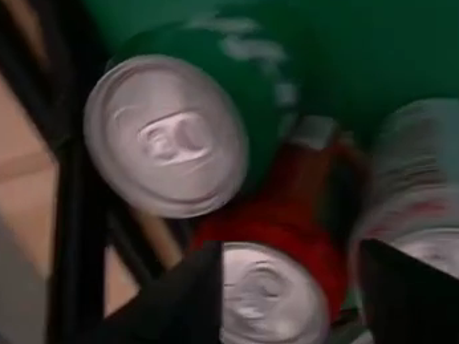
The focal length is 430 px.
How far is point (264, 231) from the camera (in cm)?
14.1
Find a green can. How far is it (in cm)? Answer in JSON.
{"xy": [194, 101], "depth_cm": 12.3}
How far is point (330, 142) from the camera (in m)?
0.20
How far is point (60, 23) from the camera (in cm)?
23.4
